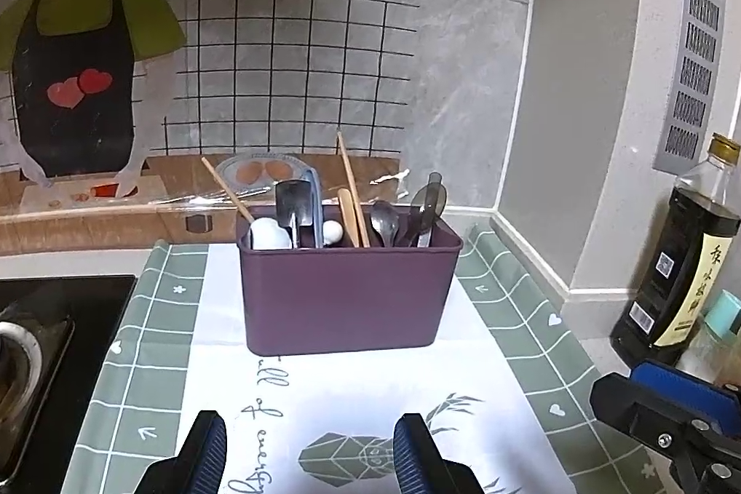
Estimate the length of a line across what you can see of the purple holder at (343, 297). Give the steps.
Real span: about 17.9 cm
Edges: (241, 284), (447, 290)
Apparent span = sqrt((447 - 241)^2 + (290 - 284)^2) = 206 px
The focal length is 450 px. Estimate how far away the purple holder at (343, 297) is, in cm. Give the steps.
Depth = focal length * real span / apparent span = 450 * 17.9 / 206 = 39.1 cm
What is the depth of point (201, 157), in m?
0.502
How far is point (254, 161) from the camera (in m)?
0.511
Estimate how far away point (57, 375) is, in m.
0.352
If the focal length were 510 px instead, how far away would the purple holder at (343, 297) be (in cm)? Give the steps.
Depth = focal length * real span / apparent span = 510 * 17.9 / 206 = 44.3 cm
